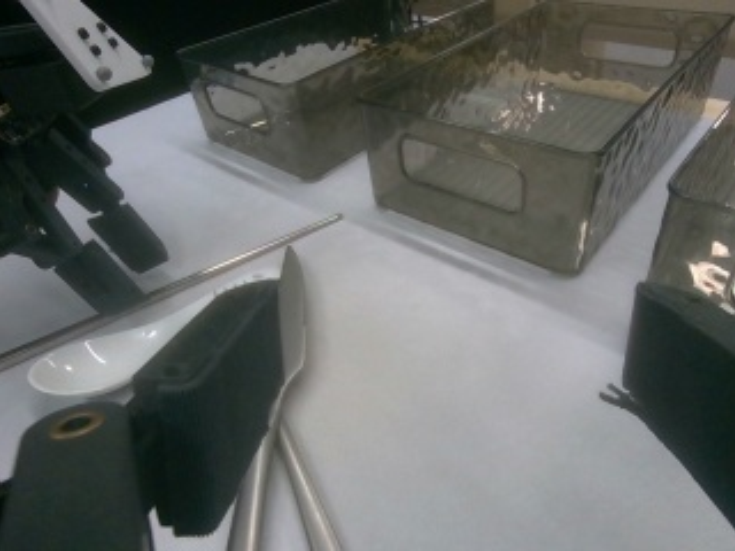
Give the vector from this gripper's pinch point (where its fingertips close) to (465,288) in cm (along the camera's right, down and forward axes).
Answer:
(3.7, -0.2, 16.5)

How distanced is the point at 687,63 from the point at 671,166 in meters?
0.075

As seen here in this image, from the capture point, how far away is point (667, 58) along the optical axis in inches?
15.49

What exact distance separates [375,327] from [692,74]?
267 mm

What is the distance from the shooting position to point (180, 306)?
11.79 inches

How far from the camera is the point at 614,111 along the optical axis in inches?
16.30

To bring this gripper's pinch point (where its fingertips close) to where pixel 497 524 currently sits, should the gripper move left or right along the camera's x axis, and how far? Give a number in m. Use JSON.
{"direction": "right", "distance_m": 0.030}

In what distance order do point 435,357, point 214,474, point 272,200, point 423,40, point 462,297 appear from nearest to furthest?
point 214,474 < point 435,357 < point 462,297 < point 272,200 < point 423,40

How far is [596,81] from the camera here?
44.1cm

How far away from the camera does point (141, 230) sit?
30.3 cm

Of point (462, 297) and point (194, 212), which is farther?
point (194, 212)

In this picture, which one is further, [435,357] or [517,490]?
[435,357]

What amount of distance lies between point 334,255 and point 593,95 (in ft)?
0.993

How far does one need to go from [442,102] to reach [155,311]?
9.60 inches

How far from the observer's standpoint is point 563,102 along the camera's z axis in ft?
1.439

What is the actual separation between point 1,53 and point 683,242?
287 mm

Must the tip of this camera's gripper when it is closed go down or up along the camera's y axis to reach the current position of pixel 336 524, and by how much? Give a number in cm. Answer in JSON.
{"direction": "down", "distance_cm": 8.6}

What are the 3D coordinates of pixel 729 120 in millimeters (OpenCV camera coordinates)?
(191, -82, 247)

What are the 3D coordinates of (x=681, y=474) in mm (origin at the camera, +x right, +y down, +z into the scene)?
(122, 77, 183)

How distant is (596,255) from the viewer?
28.1 centimetres

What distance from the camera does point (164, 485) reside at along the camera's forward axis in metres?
0.066

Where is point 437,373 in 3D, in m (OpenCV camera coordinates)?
(0.034, 0.047, 0.236)

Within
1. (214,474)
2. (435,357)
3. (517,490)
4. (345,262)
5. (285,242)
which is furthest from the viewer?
(285,242)

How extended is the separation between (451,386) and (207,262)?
18.2cm

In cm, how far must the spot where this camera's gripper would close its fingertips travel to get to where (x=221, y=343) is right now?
5.4

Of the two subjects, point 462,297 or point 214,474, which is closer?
point 214,474

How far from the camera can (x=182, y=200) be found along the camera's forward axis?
0.390 m
